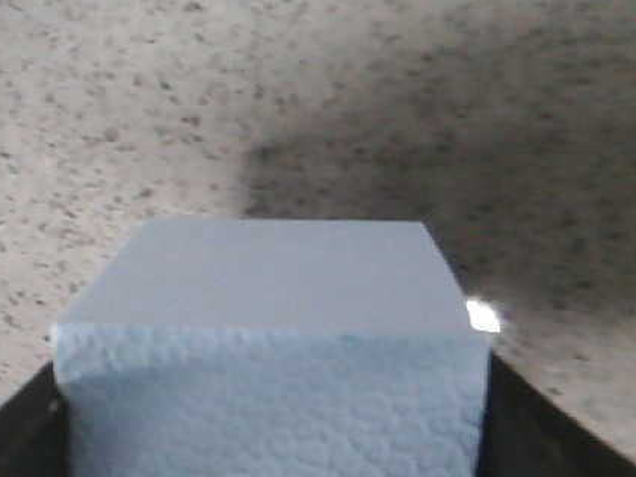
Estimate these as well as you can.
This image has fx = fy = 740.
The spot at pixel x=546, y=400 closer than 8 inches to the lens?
yep
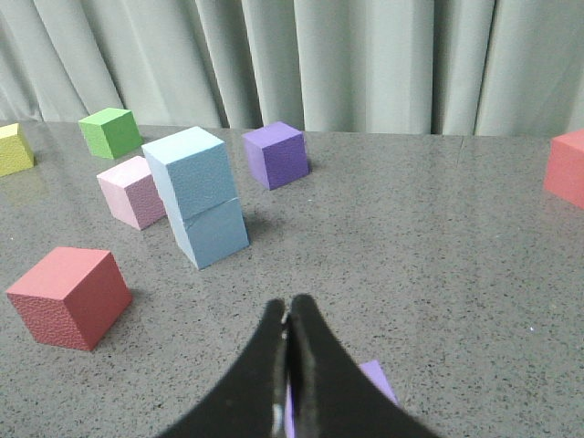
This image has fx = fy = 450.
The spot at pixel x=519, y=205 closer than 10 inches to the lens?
nope
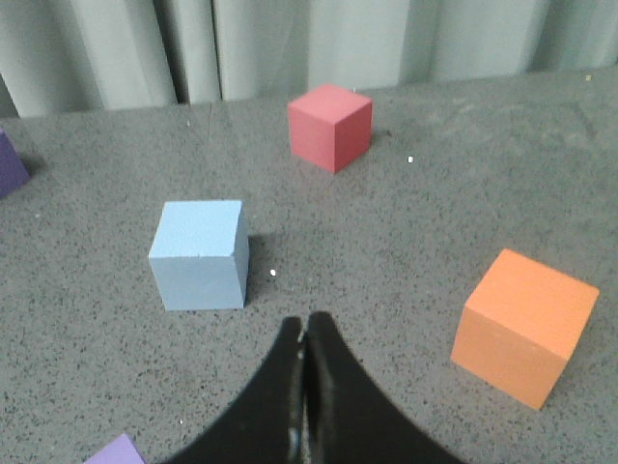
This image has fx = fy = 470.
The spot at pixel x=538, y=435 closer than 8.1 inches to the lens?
nope
